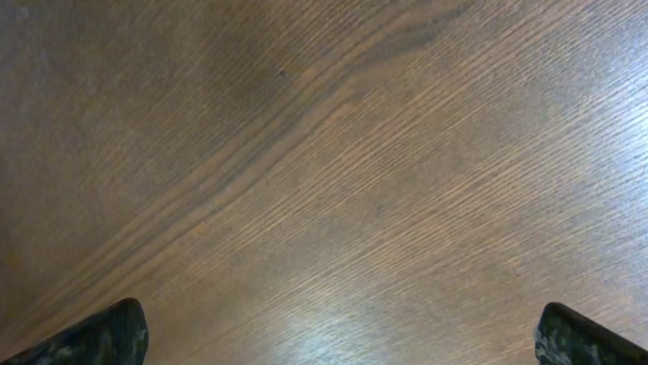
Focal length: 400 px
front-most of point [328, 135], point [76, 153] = point [328, 135]
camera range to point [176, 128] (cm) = 23.0
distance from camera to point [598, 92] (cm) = 17.2
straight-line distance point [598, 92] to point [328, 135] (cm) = 12.7
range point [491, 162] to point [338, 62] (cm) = 9.1
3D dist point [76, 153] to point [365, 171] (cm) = 18.2
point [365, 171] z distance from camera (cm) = 21.4
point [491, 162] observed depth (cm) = 19.6
